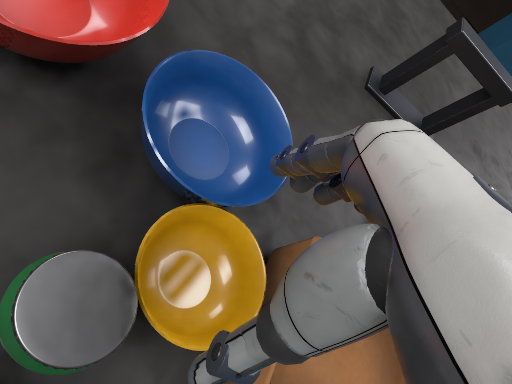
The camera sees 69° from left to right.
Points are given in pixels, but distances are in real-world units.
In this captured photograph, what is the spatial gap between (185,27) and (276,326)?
0.982 feet

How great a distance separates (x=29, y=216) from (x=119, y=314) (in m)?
0.106

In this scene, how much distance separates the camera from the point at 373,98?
0.476 metres

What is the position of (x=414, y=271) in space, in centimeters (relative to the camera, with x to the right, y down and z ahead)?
(3.4, 1.7, 8.1)

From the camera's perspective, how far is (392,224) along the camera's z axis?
0.095m

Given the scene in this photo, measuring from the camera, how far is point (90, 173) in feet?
0.828

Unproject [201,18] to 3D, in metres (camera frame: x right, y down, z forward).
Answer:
(-0.051, -0.163, 0.351)

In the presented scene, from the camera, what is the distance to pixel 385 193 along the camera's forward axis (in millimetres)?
104

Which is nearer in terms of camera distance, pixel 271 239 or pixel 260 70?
pixel 271 239

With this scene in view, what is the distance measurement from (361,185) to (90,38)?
0.241 meters

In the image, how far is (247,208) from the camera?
31.6 cm

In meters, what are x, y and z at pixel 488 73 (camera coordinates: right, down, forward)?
(0.253, -0.129, 0.408)

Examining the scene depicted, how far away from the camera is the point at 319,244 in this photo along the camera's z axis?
0.352 feet

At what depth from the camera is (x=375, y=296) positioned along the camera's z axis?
0.310 ft

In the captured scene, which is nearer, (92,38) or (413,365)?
(413,365)

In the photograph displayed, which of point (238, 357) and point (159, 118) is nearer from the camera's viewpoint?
point (238, 357)

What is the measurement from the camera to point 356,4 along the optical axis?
1.719ft

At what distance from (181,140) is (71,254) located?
150 millimetres

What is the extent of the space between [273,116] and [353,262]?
0.225m

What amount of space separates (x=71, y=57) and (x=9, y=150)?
0.068m

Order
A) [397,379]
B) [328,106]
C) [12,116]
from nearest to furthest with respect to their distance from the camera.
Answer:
[12,116]
[397,379]
[328,106]

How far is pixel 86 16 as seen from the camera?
0.278m

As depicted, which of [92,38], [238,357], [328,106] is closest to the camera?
[238,357]
